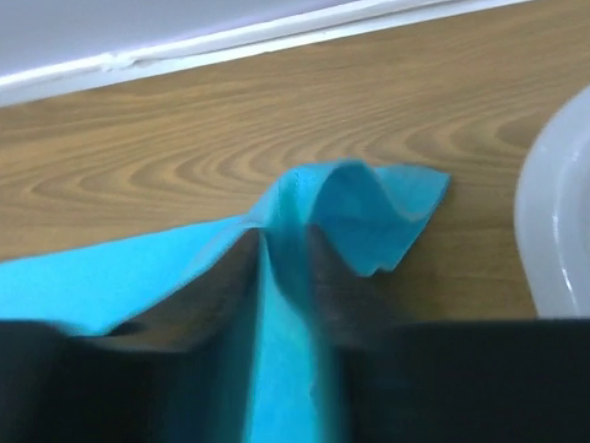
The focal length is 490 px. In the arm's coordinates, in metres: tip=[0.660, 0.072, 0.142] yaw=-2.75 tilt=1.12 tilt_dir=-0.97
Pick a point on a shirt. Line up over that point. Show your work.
Shirt: at (353, 204)
Spot straight below the gripper: (283, 239)
Error right in the picture ≈ 0.011 m
Error up in the picture ≈ 0.014 m
Picture right, in the arm's axes = (cos(yaw), sin(yaw)) = (cos(-2.75), sin(-2.75)) = (-0.924, -0.382)
Picture up, in the arm's axes = (-sin(yaw), cos(yaw)) = (0.382, -0.924)
Move = error right × picture right + error up × picture up = 0.011 × (-0.924, -0.382) + 0.014 × (0.382, -0.924) = (-0.005, -0.017) m
Target = tip + move = (0.660, 0.072) + (-0.005, -0.017) = (0.655, 0.055) m
Distance to move = √((-0.005)² + (-0.017)²) = 0.018 m
Lined up before moving (within 0.02 m)? 0.018 < 0.02, so yes
